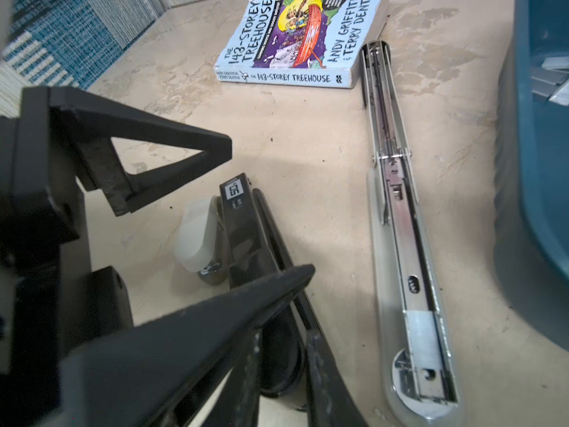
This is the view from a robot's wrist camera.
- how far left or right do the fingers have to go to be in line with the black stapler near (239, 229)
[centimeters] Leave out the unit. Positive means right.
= -2.6
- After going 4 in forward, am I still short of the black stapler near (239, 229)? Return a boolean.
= false
